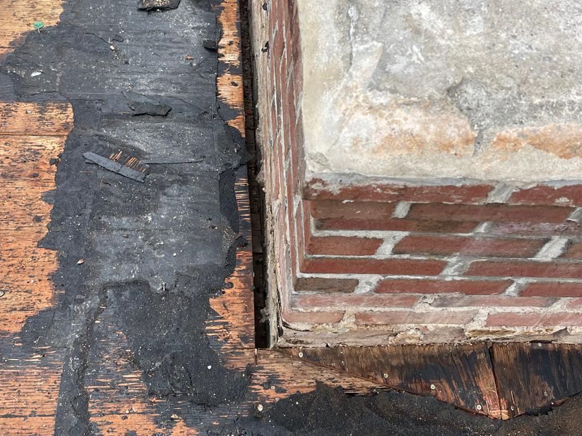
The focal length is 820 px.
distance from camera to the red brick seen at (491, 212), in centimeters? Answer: The red brick seen at (491, 212) sits about 101.9 cm away.
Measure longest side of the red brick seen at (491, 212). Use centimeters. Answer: I'd say 19.9 cm.
